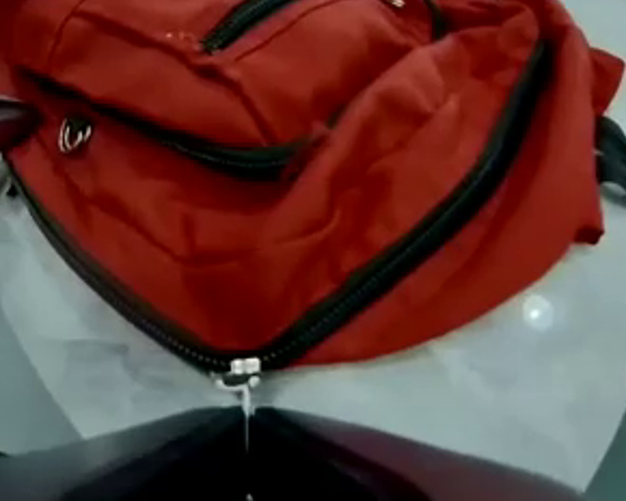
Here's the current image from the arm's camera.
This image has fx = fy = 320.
quick q: the point at (422, 188) under 50 mm from the cam? Format: JSON
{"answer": false}
is the point at (430, 22) further away than 300 mm from cam
Format: JSON
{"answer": false}
Roughly how far is the point at (268, 275) from the point at (70, 111) in the actual scene in millimetres? Format: JSON
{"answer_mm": 182}
how far apart the point at (329, 253) and the point at (430, 22)
Give it in millimetres. Format: JSON
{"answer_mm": 183}
What's the distance to the point at (268, 275) from the camera position in millimetres? Format: JSON
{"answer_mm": 116}
Distance from camera to the point at (329, 253): does it exceed 60 mm? Format: JSON
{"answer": true}
